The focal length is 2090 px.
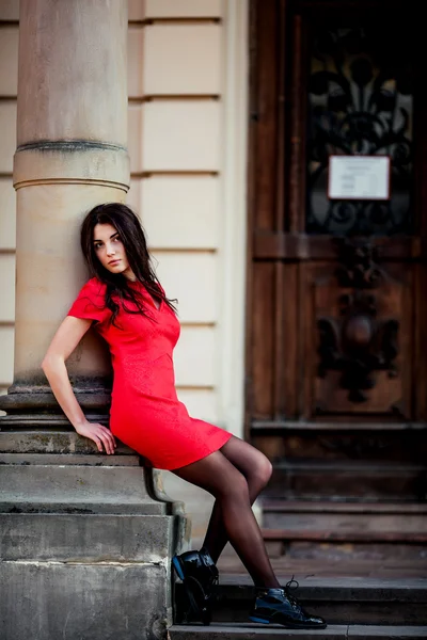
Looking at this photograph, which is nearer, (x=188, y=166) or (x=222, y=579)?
(x=222, y=579)

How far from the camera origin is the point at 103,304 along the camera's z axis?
9220mm

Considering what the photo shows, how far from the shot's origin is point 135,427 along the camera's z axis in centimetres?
920

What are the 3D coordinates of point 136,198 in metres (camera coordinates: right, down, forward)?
(-0.49, -0.77, 13.29)

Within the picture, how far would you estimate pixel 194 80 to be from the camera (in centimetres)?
1320

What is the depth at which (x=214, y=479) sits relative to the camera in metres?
9.22

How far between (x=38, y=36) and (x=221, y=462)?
2173 millimetres

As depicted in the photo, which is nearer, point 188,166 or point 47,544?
point 47,544

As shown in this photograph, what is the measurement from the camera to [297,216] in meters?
13.7

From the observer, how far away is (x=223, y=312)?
43.4 ft

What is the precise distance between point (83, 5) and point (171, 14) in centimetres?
364

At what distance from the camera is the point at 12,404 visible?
31.6 feet

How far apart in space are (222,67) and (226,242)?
1.12m

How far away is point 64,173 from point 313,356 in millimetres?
4474

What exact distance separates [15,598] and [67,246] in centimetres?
166

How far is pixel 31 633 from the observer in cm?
901

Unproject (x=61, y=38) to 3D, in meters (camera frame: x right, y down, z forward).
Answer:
(-0.70, -1.30, 9.64)

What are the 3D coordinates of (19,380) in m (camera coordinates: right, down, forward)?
(-0.90, 0.28, 9.73)

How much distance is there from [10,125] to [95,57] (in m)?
3.85

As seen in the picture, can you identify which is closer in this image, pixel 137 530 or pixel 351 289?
pixel 137 530

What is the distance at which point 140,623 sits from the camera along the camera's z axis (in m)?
8.97
